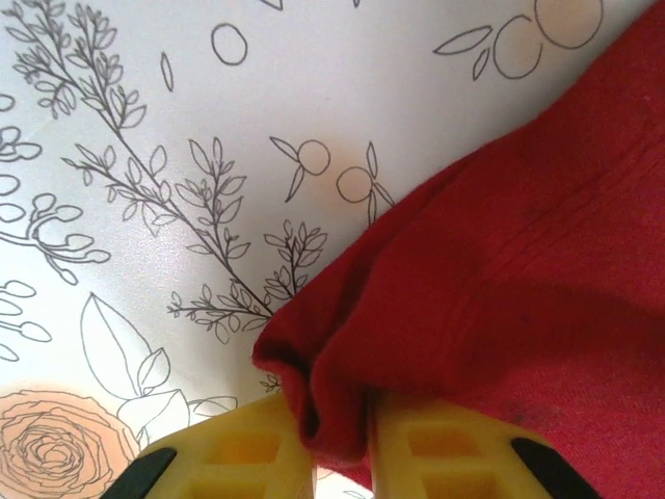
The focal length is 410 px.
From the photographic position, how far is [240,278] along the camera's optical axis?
0.080m

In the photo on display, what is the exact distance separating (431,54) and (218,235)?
0.049 metres

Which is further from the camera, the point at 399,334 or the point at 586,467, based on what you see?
the point at 586,467

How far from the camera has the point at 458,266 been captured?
0.257ft

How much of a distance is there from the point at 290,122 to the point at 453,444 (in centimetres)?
6.3

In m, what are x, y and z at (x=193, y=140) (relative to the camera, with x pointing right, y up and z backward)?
(-0.025, 0.019, -0.070)

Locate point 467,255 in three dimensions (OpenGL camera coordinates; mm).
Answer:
(25, -1, -78)

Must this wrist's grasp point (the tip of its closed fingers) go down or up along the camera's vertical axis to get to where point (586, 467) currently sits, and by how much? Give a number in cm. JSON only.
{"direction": "down", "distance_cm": 2.2}

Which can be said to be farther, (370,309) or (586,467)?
(586,467)

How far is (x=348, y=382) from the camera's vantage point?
79 mm

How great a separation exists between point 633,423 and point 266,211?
0.329 ft

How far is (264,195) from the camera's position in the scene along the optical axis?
7.4 centimetres

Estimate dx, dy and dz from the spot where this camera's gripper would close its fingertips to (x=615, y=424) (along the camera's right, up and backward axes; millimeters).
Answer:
(66, -8, -3)

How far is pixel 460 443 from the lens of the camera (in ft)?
0.228

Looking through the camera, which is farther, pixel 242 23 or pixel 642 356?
pixel 642 356

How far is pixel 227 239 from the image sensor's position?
0.252 feet

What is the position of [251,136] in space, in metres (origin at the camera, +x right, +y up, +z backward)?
(-0.015, 0.020, -0.070)

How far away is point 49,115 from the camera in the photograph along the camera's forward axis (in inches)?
2.64

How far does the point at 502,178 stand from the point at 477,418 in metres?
0.043

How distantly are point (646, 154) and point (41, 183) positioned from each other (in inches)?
4.28

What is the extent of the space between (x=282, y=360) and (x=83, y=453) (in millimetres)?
54

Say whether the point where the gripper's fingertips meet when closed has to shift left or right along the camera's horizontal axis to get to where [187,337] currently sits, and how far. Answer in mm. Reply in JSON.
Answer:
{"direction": "left", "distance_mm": 33}

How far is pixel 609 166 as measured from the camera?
74 mm

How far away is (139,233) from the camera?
0.075m

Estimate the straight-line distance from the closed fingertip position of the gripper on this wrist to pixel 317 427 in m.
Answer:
0.019
